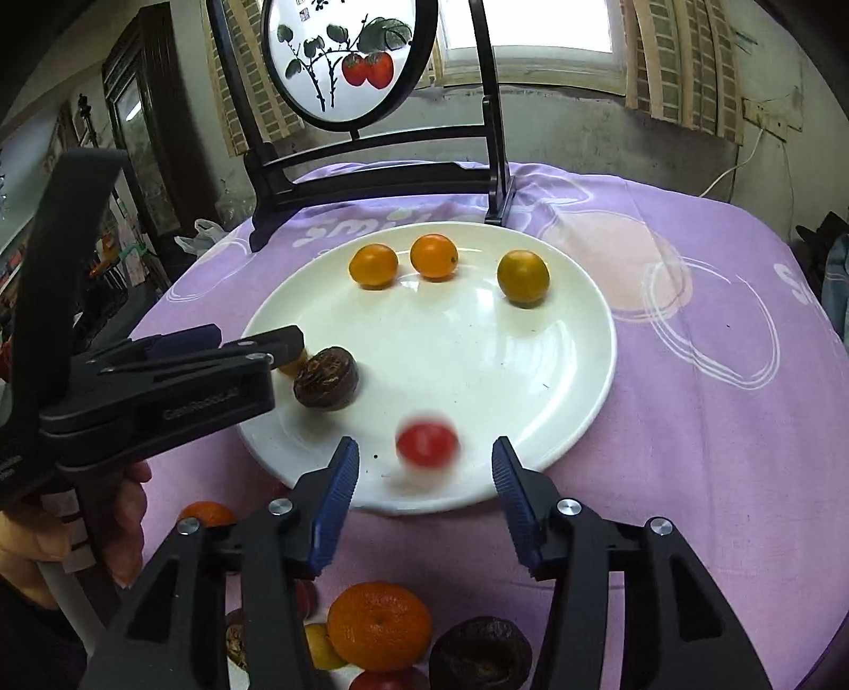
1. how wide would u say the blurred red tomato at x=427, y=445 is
0.032 meters
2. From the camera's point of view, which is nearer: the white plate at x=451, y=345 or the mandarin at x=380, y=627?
The mandarin
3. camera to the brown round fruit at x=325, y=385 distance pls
0.186 meters
